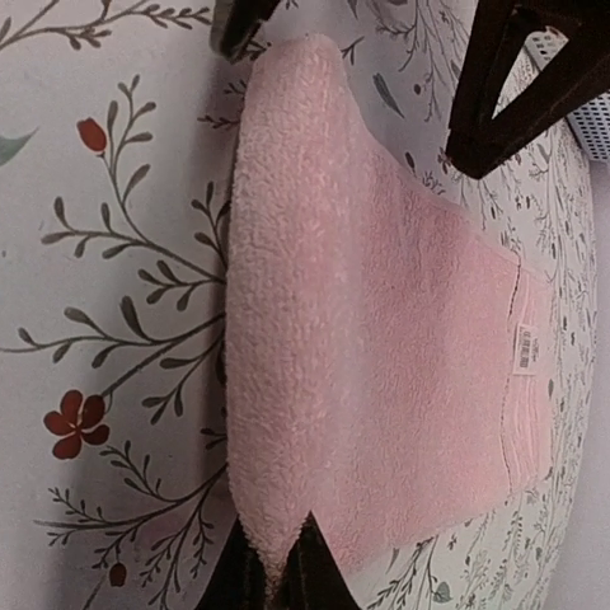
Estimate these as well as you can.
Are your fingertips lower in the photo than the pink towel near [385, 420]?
yes
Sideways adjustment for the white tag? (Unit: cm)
17.7 cm right
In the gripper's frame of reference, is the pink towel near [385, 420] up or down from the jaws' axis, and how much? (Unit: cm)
2.4 cm down
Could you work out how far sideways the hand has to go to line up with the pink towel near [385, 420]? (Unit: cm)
4.4 cm right
